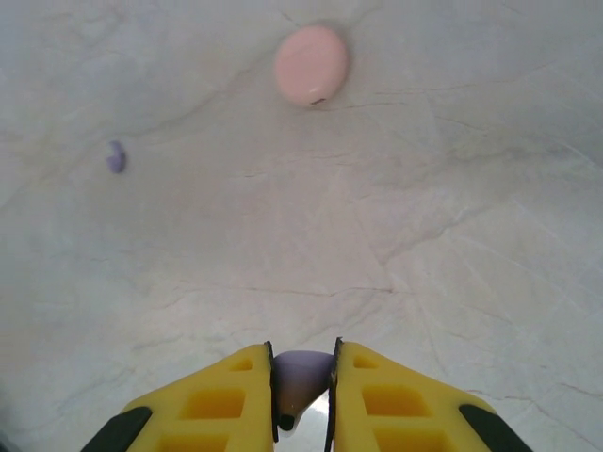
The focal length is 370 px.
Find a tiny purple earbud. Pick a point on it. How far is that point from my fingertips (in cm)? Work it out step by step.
Where the fingertips would meet: pixel (302, 366), depth ≈ 9.3 cm
Tiny purple earbud: pixel (116, 162), depth ≈ 34.0 cm
Ahead = object depth − fingertip depth = 34.0 − 9.3 = 24.7 cm
Right of the fingertips ≈ -16.8 cm
Down from the fingertips ≈ -9.5 cm
Total distance = √(ahead² + right² + down²) = √(24.7² + (-16.8)² + (-9.5)²) = 31.3 cm
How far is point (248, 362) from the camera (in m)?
0.080
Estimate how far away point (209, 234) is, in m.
0.283
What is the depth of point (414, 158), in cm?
21.1
